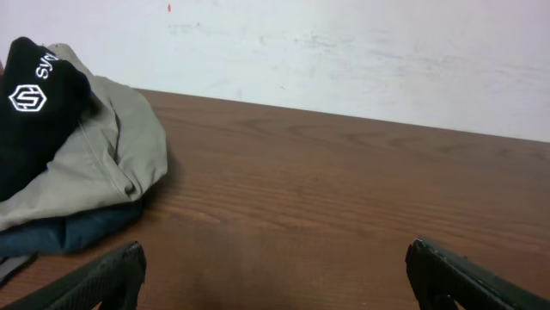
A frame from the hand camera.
- the surface at (270, 167) compared to the surface at (424, 108), nearer: The surface at (270, 167)
- farther from lens, the surface at (254, 188) or the surface at (326, 269): The surface at (254, 188)
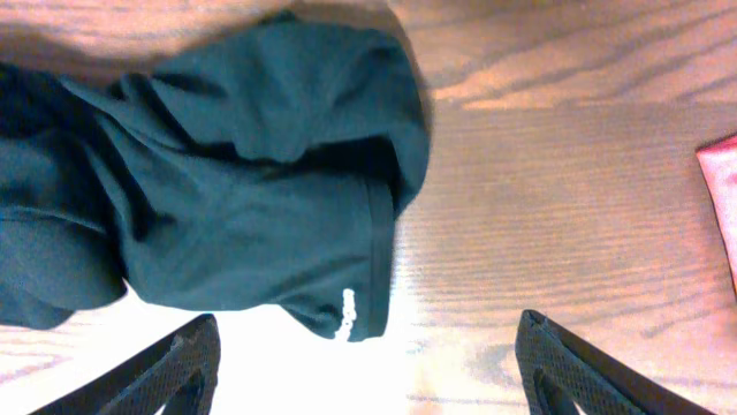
- the surface at (281, 340) compared to the surface at (142, 231), nearer: The surface at (142, 231)
